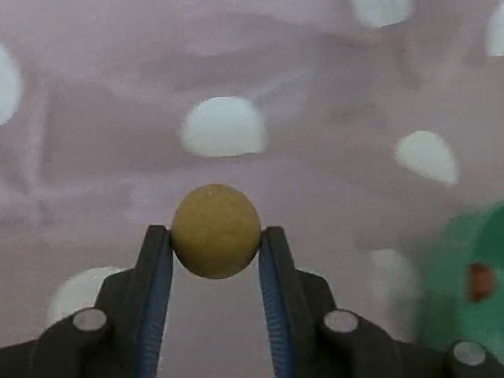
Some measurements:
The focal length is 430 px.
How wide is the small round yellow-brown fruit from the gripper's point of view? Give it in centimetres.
2.5 centimeters
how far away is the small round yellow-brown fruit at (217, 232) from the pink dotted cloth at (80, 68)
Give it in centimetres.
23.0 centimeters
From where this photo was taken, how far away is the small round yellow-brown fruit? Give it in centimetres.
11.2 centimeters
